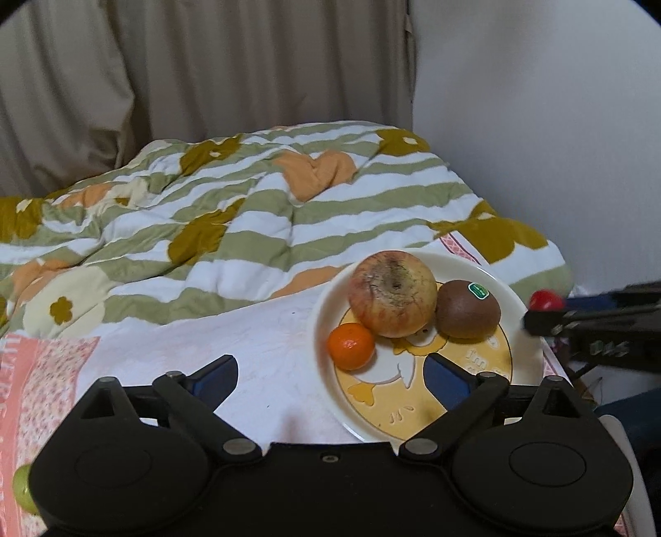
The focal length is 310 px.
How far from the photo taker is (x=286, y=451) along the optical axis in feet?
0.20

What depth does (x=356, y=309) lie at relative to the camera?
0.24 meters

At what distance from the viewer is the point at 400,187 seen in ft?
2.45

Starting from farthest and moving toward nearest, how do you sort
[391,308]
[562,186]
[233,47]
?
[233,47]
[562,186]
[391,308]

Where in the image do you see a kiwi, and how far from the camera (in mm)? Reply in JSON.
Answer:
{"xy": [469, 310], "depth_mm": 241}

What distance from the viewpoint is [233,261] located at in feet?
1.77

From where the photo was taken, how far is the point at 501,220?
51.5 cm

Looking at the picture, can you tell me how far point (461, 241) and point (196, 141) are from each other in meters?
1.21

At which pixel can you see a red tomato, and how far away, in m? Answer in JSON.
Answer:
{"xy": [546, 300], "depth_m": 0.180}

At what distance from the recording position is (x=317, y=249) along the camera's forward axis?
63.1cm

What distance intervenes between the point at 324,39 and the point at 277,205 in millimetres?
854

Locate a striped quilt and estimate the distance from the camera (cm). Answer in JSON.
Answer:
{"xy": [248, 215], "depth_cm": 62.7}

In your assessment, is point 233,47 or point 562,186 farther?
point 233,47

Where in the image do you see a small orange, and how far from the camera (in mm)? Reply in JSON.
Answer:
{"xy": [351, 346], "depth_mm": 232}

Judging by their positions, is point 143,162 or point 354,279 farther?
point 143,162

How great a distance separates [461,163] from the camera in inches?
38.25

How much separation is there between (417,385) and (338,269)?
34.2cm

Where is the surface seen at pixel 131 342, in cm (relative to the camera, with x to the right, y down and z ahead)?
(-22.3, 6.0, 29.0)

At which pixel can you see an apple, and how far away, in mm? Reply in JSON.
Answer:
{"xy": [393, 293], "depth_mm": 229}

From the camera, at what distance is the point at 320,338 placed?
242 millimetres

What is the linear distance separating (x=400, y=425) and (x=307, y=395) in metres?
0.08

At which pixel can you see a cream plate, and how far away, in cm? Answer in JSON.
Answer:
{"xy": [524, 355], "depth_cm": 23.0}

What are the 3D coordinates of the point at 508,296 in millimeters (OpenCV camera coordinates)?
(169, 8, 260)
